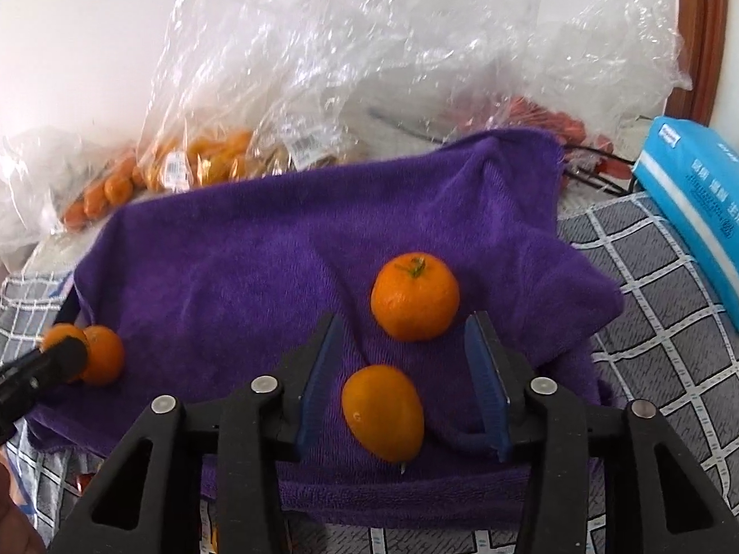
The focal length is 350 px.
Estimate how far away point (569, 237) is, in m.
0.210
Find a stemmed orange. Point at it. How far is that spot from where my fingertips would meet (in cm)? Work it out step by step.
Where the fingertips would meet: at (406, 327), depth ≈ 12.9 cm
Stemmed orange: at (415, 304), depth ≈ 15.0 cm
Forward = object depth − fingertip depth = 15.0 − 12.9 = 2.1 cm
Right of the fingertips ≈ 0.4 cm
Down from the fingertips ≈ -0.4 cm
Total distance = √(forward² + right² + down²) = √(2.1² + 0.4² + (-0.4)²) = 2.2 cm
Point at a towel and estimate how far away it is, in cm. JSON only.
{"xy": [263, 254], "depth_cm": 22.5}
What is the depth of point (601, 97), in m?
0.283
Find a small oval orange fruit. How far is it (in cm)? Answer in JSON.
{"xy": [384, 412], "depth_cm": 11.7}
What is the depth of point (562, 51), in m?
0.294
